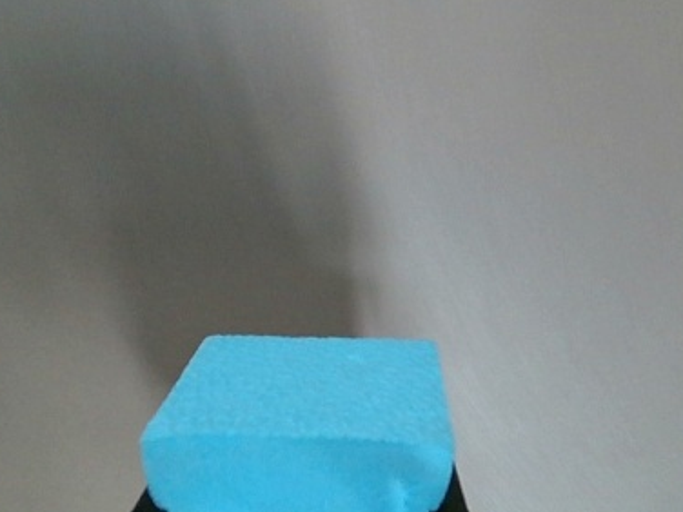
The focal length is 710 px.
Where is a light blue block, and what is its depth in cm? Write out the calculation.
Position in the image: (296, 454)
Edge pixels: (153, 495), (442, 495)
Size in the image = 442 - 153 = 289 px
Real size ~ 5.2 cm
Depth = focal length * real size / size in the image = 710 * 5.2 / 289 = 12.8 cm
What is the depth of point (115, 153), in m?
0.237
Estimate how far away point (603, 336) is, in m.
0.249
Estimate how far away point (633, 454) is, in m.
0.251
